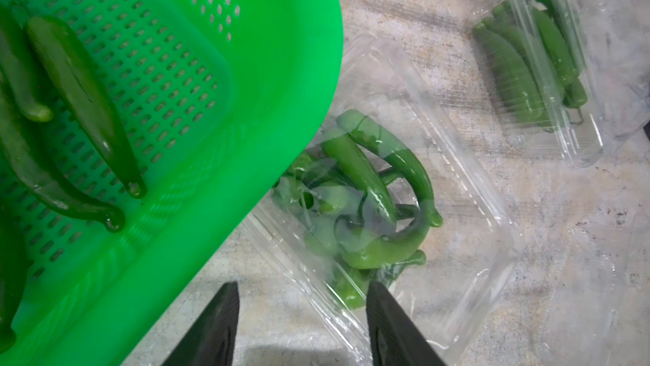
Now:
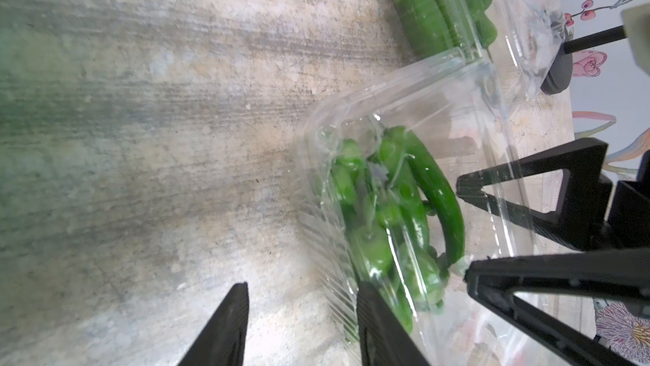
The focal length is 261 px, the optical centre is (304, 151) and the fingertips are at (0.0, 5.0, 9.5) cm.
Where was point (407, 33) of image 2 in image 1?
[500, 90]
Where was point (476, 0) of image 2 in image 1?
[568, 66]
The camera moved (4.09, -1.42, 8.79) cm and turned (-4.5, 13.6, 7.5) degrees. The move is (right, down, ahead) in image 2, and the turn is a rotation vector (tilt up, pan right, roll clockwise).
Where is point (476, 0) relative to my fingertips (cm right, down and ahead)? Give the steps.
Match in image 1: (568, 66)
Lens distortion: small
Without the rotation = (568, 66) rotated by (4.5, -13.6, -7.5) degrees = (459, 34)
Disparity in y = 34 − 0 = 34 px
Pixels from centre = 34 − 151 = -117 px
Depth = (focal length × move down − pixels from centre × move ahead) / disparity = (261 × (-1.42) − (-117) × 8.79) / 34 = (-370.62 − (-1028.43)) / 34 = 657.81 / 34 = 19.3 cm
Right of the camera ≈ 12.8 cm
Down from the camera ≈ -10.5 cm
Offset = (right, down, depth) − fingertips = (12.8, -10.5, 19.3) − (0.0, 5.0, 9.5) = (12.8, -15.5, 9.8) cm
Between the fingers? no
